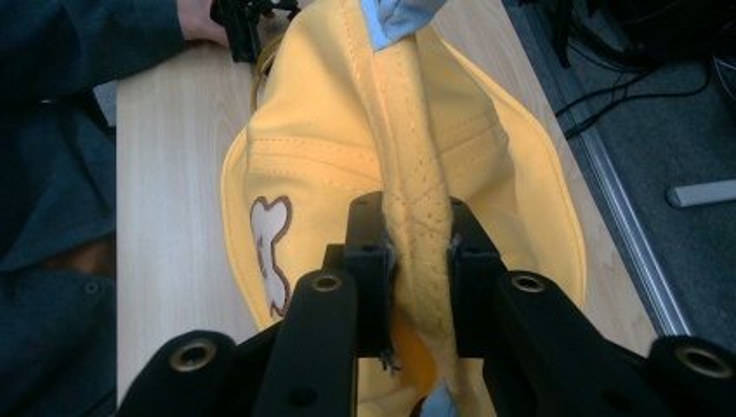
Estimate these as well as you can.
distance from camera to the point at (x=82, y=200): 43.1 cm
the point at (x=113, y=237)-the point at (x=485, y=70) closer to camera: the point at (x=113, y=237)
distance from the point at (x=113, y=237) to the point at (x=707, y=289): 155.8 cm
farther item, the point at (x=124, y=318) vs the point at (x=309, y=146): the point at (x=124, y=318)
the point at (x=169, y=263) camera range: 41.6 cm
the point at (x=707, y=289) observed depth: 117.0 cm
